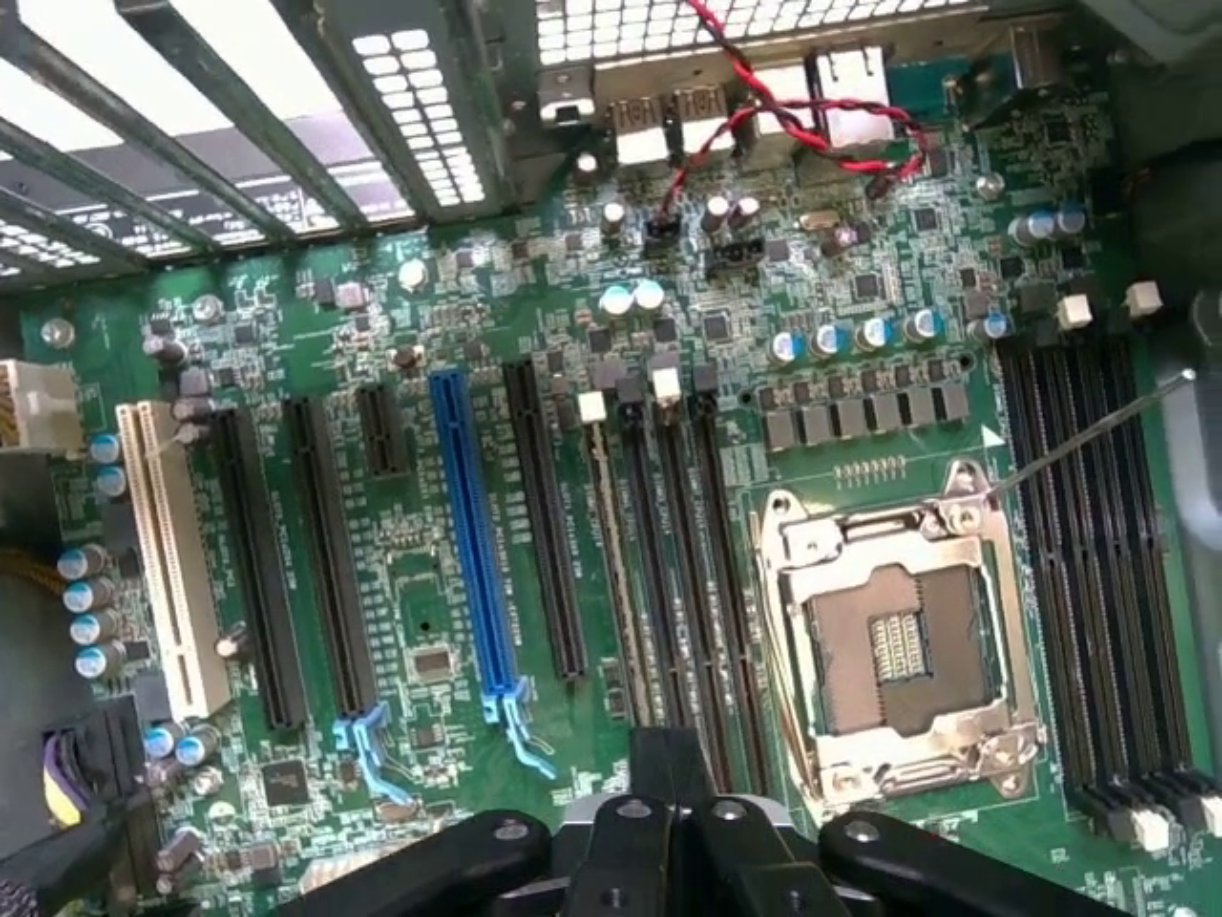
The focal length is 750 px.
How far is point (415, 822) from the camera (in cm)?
21.7
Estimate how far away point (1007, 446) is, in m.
0.22
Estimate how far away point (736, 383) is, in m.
0.22
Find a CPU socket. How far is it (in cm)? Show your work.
Position in the image: (892, 610)
Opposite edges: (877, 511), (918, 791)
Size in pixels = √((918 − 877)² + (791 − 511)²) = 283 px
Physical size ≈ 8.3 cm
Depth = focal length × physical size ÷ size in pixels = 750 × 8.3 ÷ 283 = 22.0 cm
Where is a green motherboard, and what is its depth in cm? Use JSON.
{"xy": [340, 339], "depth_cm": 21.4}
